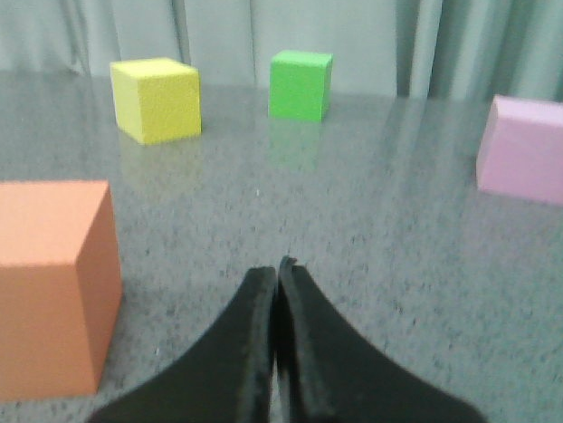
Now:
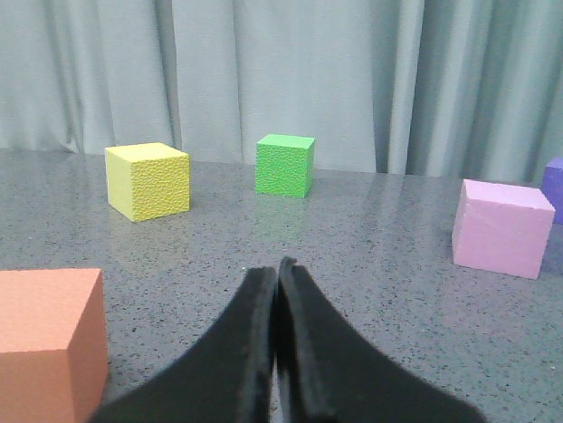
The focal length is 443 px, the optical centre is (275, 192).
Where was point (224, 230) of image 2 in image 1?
[237, 154]
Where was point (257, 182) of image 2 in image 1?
[271, 105]
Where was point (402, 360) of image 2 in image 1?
[422, 286]
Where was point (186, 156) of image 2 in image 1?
[196, 72]
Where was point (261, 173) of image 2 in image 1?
[275, 95]
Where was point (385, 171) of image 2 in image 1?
[406, 95]
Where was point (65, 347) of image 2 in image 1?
[72, 262]
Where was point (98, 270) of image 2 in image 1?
[106, 183]
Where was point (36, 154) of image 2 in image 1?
[41, 76]
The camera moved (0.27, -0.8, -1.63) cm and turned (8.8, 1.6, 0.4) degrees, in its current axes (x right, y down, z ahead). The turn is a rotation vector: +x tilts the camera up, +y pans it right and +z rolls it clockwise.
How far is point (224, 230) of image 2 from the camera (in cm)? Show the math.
Match in image 1: (237, 154)
Lens distortion: small
Corrected for the turn = (237, 154) rotated by (-8.8, -1.6, -0.4) degrees = (225, 222)
Parallax in y = 222 − 230 = -8 px, too small to triangulate
Estimated depth ≈ 41.6 cm
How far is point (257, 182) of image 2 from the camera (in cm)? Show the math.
Match in image 1: (271, 105)
Lens distortion: small
Corrected for the turn = (271, 105) rotated by (-8.8, -1.6, -0.4) degrees = (258, 174)
Parallax in y = 174 − 182 = -8 px, too small to triangulate
Estimated depth ≈ 52.2 cm
